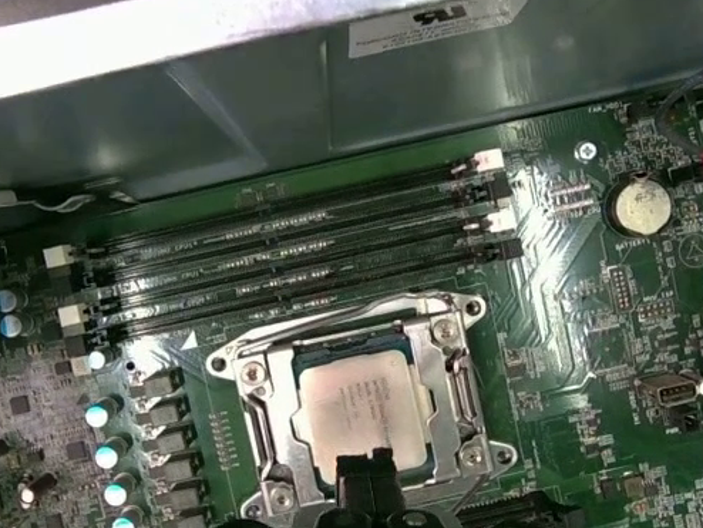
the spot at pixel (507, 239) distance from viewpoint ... 191 mm.
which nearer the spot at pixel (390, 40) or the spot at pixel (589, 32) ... The spot at pixel (390, 40).
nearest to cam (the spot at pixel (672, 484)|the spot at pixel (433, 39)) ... The spot at pixel (433, 39).
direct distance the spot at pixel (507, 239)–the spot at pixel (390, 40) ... 108 mm.
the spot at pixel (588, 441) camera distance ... 210 mm.
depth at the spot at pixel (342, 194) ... 202 mm.
